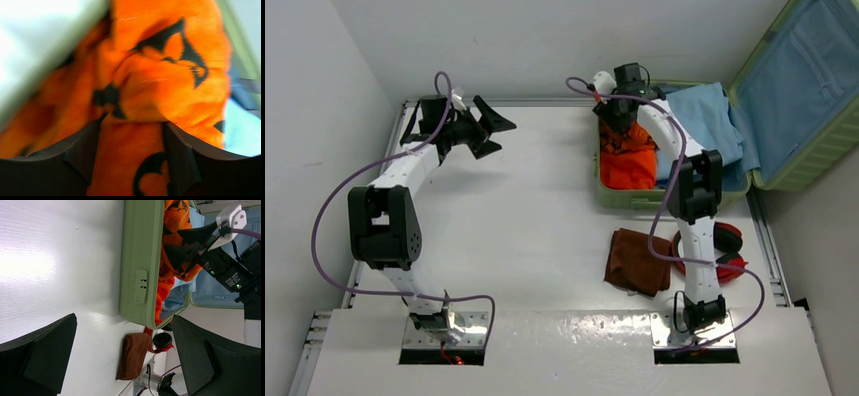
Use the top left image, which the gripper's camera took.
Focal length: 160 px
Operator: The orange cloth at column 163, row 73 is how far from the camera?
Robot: 12 cm.
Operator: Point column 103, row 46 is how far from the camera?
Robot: 12 cm.
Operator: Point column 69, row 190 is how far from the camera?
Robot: 8 cm.
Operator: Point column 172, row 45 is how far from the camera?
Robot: 13 cm.
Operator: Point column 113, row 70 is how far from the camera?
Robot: 12 cm.
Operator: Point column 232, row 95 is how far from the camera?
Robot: 24 cm.
